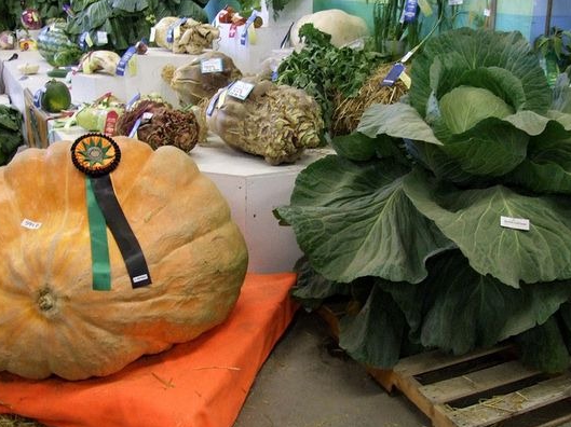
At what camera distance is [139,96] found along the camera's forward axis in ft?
10.0

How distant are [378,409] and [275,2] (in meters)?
2.84

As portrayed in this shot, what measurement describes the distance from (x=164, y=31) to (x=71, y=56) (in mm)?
1225

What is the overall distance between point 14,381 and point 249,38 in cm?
259

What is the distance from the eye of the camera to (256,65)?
401 centimetres

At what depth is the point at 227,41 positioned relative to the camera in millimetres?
4231

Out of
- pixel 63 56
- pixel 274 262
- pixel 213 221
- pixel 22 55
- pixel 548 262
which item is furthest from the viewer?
pixel 22 55

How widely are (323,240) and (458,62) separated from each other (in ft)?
2.39

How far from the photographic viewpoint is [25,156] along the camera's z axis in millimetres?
2018

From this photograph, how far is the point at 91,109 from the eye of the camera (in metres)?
3.19

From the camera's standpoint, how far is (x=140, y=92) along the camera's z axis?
389 centimetres

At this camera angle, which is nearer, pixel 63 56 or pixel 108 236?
pixel 108 236

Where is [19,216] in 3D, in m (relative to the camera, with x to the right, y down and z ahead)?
(-0.78, 0.01, 1.94)

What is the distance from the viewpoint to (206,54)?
338cm

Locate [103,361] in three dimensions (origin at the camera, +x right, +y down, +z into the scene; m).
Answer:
(-0.52, 0.43, 1.87)

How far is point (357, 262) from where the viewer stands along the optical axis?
195 centimetres

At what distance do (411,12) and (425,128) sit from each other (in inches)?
62.5

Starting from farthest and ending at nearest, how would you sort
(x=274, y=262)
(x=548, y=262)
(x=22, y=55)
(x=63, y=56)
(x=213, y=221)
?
(x=22, y=55), (x=63, y=56), (x=274, y=262), (x=213, y=221), (x=548, y=262)

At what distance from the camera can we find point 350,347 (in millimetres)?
2054

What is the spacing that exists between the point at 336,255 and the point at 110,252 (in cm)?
67

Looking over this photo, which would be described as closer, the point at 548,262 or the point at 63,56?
the point at 548,262

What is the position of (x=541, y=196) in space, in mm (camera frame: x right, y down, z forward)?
(755, -49, 1950)

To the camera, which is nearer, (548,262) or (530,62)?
(548,262)
